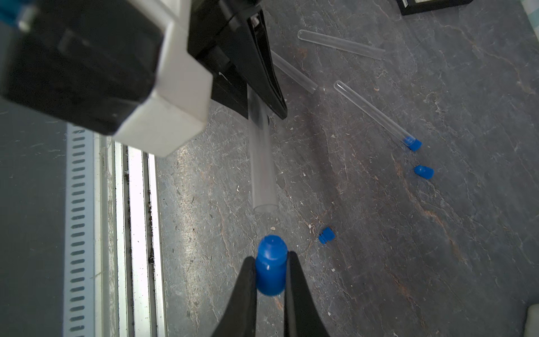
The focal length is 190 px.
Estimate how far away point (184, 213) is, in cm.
27.5
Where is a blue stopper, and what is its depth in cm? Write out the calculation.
Position in the image: (270, 263)
Edge pixels: (255, 264), (286, 266)
Apparent size = sqrt((286 - 255)^2 + (266 - 264)^2) = 31 px
True size: about 1.5 cm
Depth = focal length * true size / apparent size = 190 * 1.5 / 31 = 9.2 cm
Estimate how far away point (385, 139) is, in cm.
30.9
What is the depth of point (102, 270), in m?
0.258
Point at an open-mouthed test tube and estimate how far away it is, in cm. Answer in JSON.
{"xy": [296, 75], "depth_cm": 32.1}
